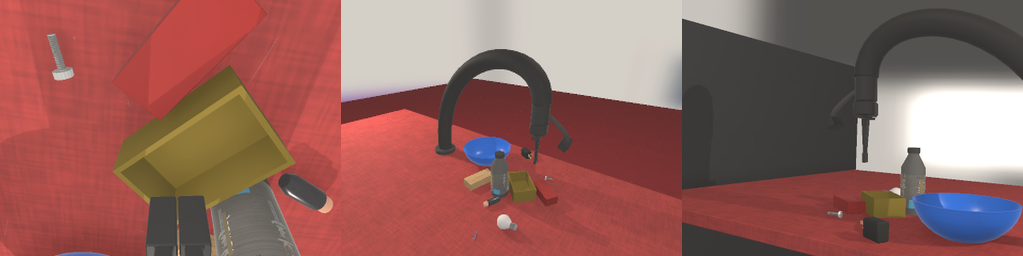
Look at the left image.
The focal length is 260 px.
**Depth check: is the block at (x=189, y=41) in front of the plug at (x=305, y=193) from the camera's point of view?**
Yes.

**between the bolt at (x=61, y=67) and the tray at (x=204, y=147) which is further from camera**
The tray.

**Which of these is closer to the viewer: the point at (x=107, y=133) or the point at (x=202, y=114)?**
The point at (x=202, y=114).

**Guess how far the bottle at (x=254, y=237) is from the lens. Use centimeters.**
17.6 centimeters.

**Can you measure the tray at (x=204, y=147) to the bottle at (x=254, y=237) in centimeters?**
8.2 centimeters.

**Compute the norm of the vector from the bolt at (x=61, y=67) to the block at (x=189, y=41). Use centimeters.**
9.6 centimeters.

**Straight-line distance, the point at (x=136, y=37) to the plug at (x=305, y=193) in centimeters?**
19.2 centimeters.

**Which lies at the greater depth: the point at (x=251, y=27) or the point at (x=197, y=194)?**
The point at (x=197, y=194).

